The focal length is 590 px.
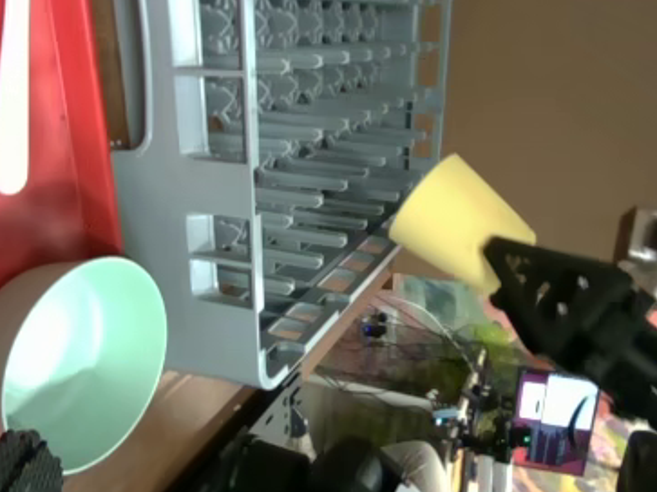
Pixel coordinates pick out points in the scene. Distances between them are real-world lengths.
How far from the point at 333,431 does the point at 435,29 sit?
2500 mm

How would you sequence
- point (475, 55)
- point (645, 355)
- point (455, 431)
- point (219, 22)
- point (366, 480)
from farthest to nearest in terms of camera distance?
point (455, 431)
point (475, 55)
point (366, 480)
point (645, 355)
point (219, 22)

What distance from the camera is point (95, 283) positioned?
0.353m

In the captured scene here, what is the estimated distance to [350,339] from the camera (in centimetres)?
311.1

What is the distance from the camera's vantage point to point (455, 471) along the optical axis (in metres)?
2.155

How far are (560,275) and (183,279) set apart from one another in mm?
240

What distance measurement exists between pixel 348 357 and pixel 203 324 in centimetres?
276.5

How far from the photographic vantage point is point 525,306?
0.368 meters

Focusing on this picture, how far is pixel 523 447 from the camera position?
7.588ft

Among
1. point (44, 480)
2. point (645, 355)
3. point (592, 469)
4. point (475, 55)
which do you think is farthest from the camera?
point (592, 469)

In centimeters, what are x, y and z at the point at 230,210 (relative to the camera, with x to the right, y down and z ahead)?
(-5.8, -2.1, 35.4)

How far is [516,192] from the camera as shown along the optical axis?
0.895m

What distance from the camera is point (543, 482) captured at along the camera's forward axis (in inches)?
112.05

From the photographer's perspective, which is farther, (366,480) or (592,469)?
(592,469)

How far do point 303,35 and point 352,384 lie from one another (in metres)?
2.479

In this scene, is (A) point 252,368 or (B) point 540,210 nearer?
(A) point 252,368

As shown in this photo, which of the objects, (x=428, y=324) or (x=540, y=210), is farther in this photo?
(x=428, y=324)

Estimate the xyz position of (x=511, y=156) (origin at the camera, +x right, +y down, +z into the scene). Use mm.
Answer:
(275, -135, 879)

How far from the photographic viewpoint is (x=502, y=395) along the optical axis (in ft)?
8.072

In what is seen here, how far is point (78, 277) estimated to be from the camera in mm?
345

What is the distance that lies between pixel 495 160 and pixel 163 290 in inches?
25.05

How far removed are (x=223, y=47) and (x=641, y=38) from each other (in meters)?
0.655

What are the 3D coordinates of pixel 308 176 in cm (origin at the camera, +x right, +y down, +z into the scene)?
(-1.7, -6.1, 51.5)
